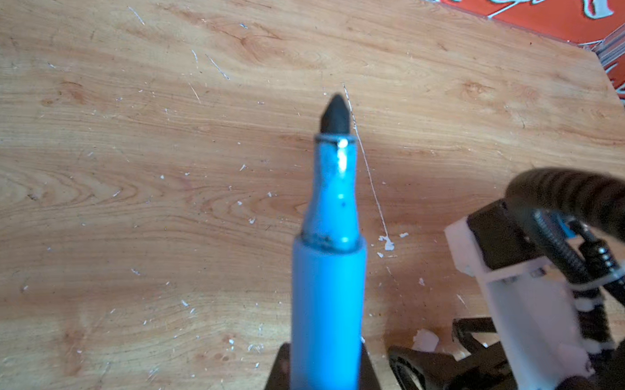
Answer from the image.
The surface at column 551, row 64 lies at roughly 0.514 m from the camera.
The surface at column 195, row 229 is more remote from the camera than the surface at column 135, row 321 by 0.032 m.
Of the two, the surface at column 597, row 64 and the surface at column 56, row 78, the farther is the surface at column 597, row 64.
